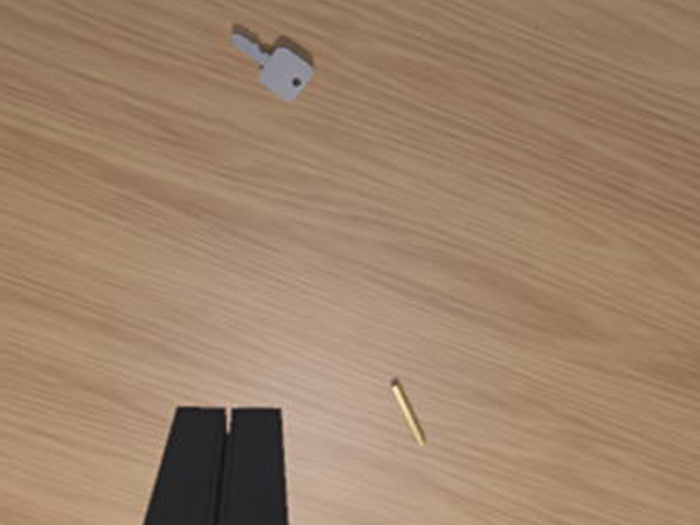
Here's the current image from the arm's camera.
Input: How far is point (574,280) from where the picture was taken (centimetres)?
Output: Roughly 41.5 centimetres.
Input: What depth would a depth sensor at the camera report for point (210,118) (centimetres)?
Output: Around 37.2 centimetres.
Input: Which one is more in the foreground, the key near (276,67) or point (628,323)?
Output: The key near (276,67) is nearer the lens.
